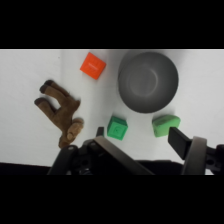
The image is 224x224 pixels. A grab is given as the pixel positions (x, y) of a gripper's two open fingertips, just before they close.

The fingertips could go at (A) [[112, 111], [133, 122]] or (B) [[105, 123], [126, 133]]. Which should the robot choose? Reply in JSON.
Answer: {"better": "B", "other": "slips"}

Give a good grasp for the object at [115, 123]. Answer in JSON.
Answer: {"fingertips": [[104, 124], [128, 130]]}

